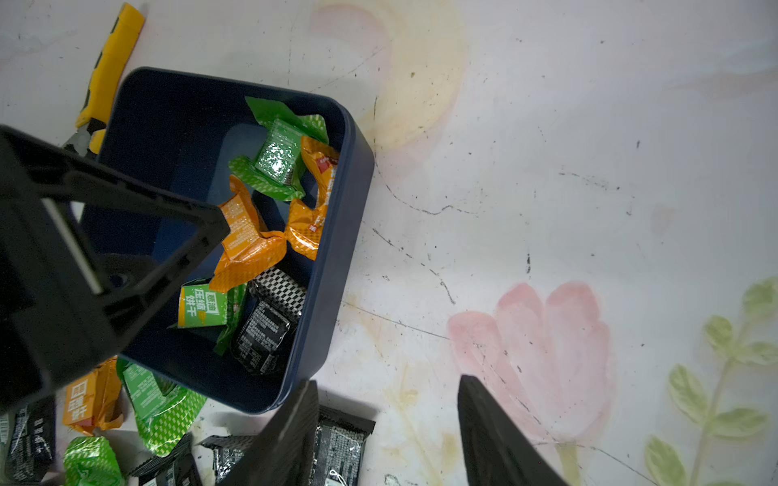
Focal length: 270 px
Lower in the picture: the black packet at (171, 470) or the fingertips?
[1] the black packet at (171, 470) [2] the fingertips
[1] the black packet at (171, 470)
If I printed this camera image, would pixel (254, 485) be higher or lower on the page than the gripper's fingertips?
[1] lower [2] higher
[1] lower
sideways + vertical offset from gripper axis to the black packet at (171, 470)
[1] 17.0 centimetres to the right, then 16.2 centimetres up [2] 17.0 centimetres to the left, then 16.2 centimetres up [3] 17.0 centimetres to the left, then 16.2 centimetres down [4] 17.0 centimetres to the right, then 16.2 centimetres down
[3] 17.0 centimetres to the left, then 16.2 centimetres down
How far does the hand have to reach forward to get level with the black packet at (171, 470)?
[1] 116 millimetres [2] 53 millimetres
[2] 53 millimetres
